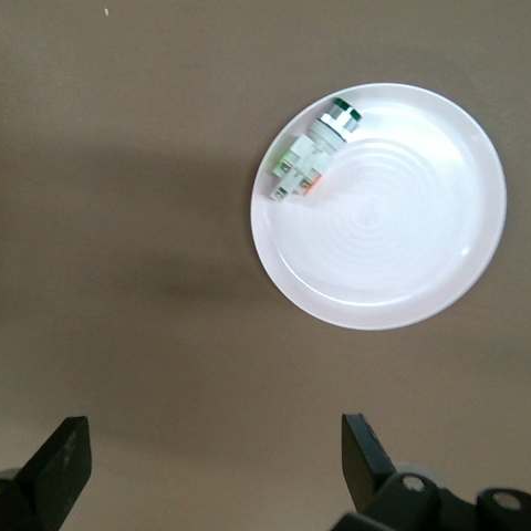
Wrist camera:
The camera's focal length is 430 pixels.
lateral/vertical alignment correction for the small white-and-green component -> Jog 5.5 centimetres to the right and 11.7 centimetres up.
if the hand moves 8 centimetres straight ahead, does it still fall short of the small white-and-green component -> yes
